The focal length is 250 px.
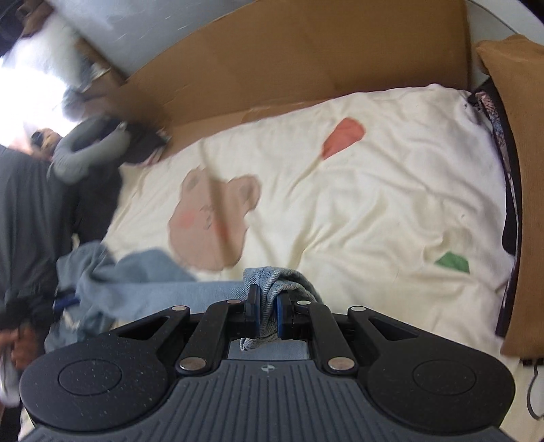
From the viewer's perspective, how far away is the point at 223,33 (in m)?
0.34

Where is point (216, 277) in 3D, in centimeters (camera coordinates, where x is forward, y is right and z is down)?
(32.5, -7.1, 6.0)

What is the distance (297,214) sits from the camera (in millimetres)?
310

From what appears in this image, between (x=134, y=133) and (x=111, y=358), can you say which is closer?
(x=111, y=358)

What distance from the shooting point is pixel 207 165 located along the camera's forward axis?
1.466 feet

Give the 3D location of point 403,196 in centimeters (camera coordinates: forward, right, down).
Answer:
(24.0, 14.0, -3.7)

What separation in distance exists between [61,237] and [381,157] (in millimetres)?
865

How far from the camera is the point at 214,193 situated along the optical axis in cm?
39.9

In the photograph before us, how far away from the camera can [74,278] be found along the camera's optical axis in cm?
49.7

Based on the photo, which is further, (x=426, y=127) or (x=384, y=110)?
(x=384, y=110)

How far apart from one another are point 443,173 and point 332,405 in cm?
27.8

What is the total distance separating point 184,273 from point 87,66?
70.2cm

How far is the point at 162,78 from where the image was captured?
0.50 meters

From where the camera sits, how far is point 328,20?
250 mm

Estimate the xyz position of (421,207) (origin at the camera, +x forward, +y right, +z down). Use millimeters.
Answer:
(223, 152, -25)

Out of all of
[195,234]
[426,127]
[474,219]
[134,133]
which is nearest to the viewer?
[474,219]

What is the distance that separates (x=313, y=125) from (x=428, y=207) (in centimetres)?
22.5

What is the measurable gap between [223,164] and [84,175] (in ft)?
1.45

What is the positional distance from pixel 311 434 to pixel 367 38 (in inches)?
15.52

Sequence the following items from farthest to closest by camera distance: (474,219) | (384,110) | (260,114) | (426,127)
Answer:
(260,114)
(384,110)
(426,127)
(474,219)

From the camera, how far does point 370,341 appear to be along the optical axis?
2.62 inches

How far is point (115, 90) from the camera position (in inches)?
21.87
